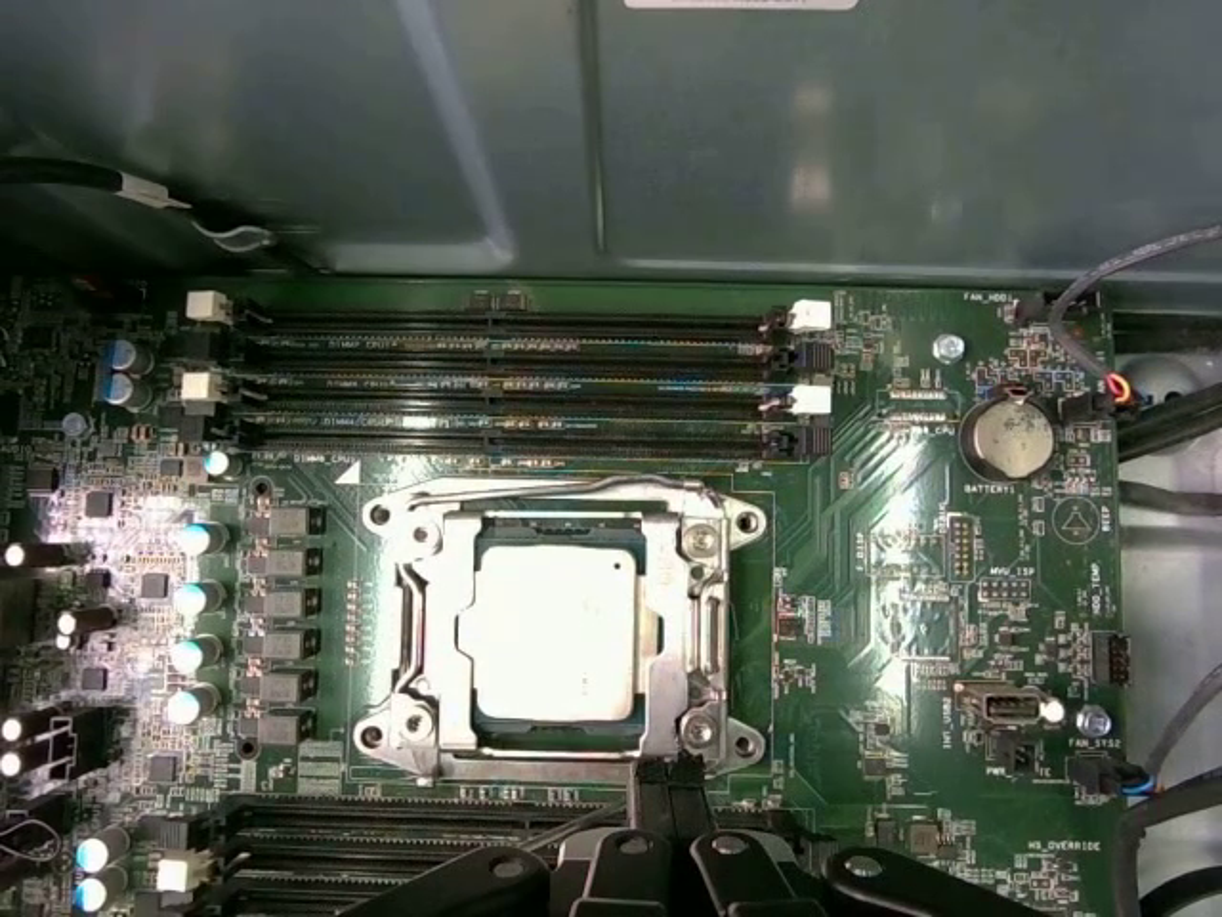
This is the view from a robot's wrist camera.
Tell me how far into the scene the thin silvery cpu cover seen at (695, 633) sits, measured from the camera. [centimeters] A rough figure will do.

19 cm

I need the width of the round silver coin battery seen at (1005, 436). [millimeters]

23 mm

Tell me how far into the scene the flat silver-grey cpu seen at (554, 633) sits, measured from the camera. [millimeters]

185 mm

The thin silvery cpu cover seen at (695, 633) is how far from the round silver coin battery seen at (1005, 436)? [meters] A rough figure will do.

0.09 m

